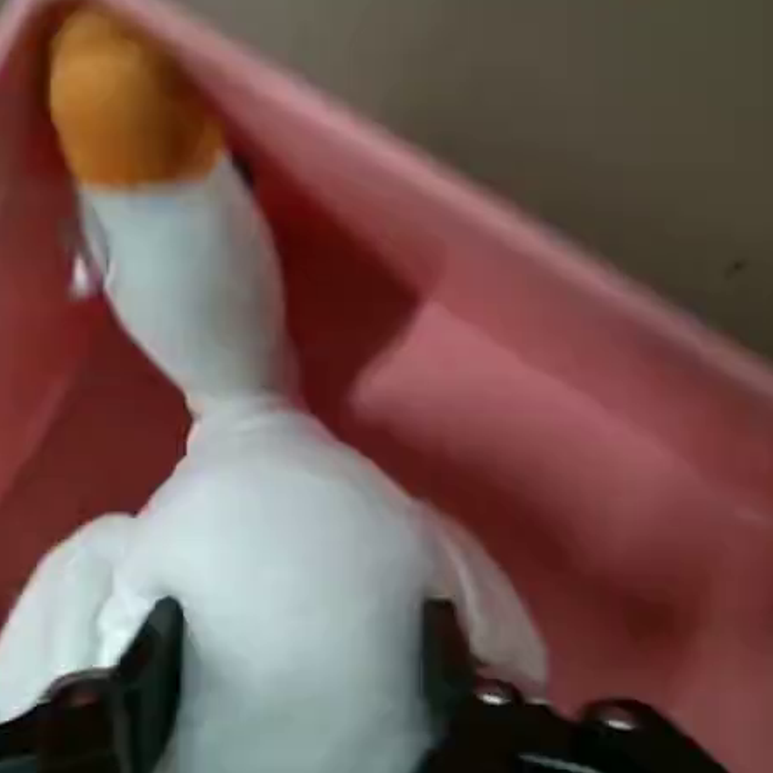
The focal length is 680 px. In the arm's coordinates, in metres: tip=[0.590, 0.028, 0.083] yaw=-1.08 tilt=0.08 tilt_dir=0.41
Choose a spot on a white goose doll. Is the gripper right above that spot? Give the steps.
White goose doll: at (248, 576)
Spot straight below the gripper: (309, 625)
Error right in the image ≈ -0.011 m
Error up in the image ≈ 0.018 m
Image right, in the arm's axes = (cos(yaw), sin(yaw)) = (cos(-1.08), sin(-1.08)) = (0.471, -0.882)
Image up, in the arm's axes = (-sin(yaw), cos(yaw)) = (0.882, 0.471)
Move = error right * image right + error up * image up = -0.011 * (0.471, -0.882) + 0.018 * (0.882, 0.471) = (0.011, 0.018) m
Target = tip + move = (0.590, 0.028) + (0.011, 0.018) = (0.601, 0.046) m
Length of the move = sqrt(0.011^2 + 0.018^2) = 0.021 m
Lined up (within 0.02 m)? 0.021 >= 0.02, so no
